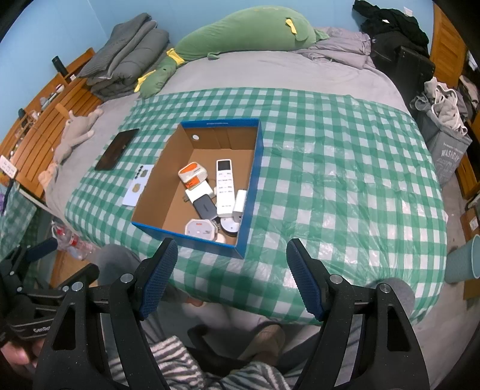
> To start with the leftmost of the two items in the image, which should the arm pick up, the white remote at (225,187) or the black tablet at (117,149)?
the black tablet
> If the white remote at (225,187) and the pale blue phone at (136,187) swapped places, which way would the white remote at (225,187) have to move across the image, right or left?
left
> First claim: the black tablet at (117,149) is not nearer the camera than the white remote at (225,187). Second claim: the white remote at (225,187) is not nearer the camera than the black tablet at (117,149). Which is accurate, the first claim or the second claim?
the first claim
